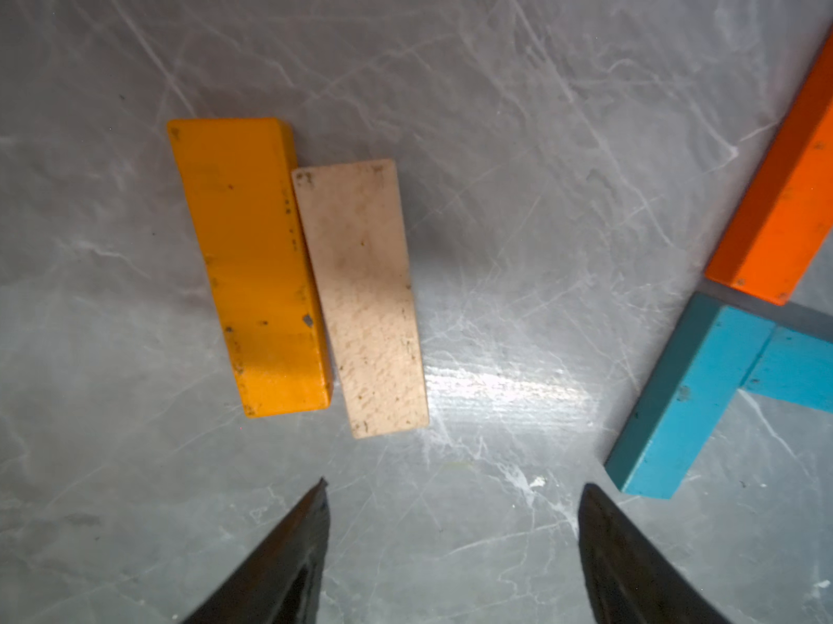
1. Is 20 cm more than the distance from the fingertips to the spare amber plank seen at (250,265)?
yes
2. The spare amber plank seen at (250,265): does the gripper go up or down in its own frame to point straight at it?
up
